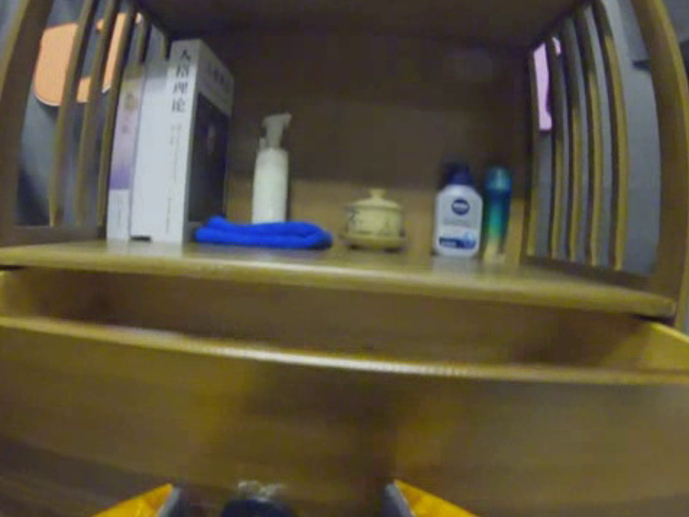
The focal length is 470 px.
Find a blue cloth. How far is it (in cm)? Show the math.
Location: (258, 235)
Endpoints: (197, 230), (330, 237)
Apparent span = √((330 - 197)² + (237 - 230)²) = 133 px
Physical span ≈ 14.2 cm
Depth = focal length × physical span / apparent span = 470 × 14.2 / 133 = 50.2 cm
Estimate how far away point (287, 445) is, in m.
0.146
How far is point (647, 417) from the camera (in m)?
0.128
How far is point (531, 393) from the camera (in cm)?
13.2
